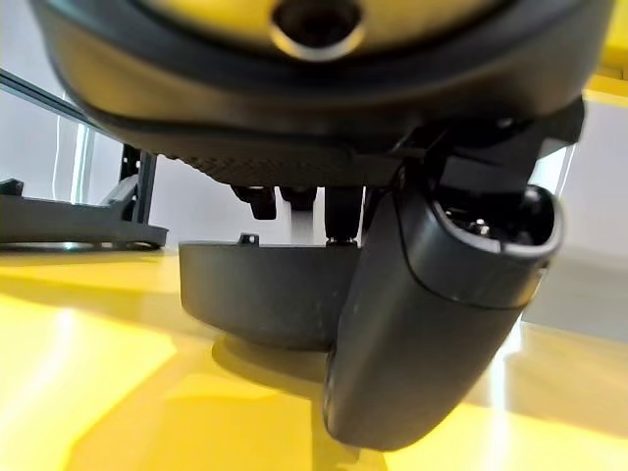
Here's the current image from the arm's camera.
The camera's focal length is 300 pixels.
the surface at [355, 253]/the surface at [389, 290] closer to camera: The surface at [389, 290].
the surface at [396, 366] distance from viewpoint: 6.9 centimeters.
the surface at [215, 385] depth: 12.1 centimeters.
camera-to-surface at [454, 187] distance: 6.2 centimeters.
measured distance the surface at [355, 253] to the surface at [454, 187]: 3.5 centimeters.
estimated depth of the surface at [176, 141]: 6.3 centimeters.
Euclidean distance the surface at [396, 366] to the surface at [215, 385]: 8.6 centimeters.
